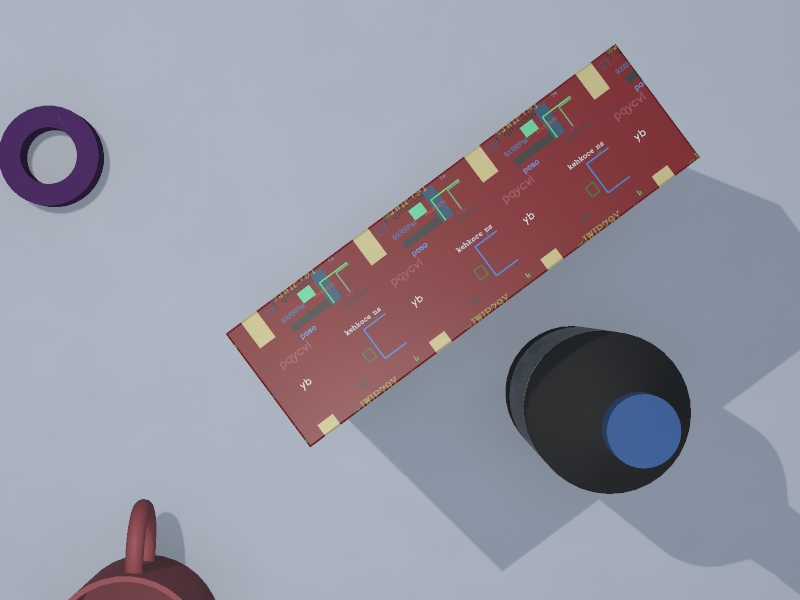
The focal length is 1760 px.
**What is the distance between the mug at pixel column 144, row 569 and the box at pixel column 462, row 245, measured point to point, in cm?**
32.9

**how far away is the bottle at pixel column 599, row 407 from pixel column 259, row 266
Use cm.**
31.5

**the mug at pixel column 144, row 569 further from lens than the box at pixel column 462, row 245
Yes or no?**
yes

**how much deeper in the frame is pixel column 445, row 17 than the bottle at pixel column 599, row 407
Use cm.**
26.0

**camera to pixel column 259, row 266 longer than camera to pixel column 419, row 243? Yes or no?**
yes

